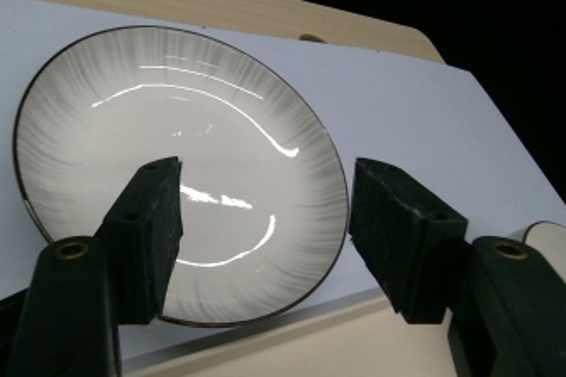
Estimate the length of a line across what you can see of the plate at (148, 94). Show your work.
Real span ≈ 17.5 cm
Opposite edges: (40, 72), (327, 271)
Span in the image = sqrt((327 - 40)^2 + (271 - 72)^2) = 349 px
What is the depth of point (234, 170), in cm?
23.8
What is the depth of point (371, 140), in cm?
31.8
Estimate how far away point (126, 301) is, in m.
0.078
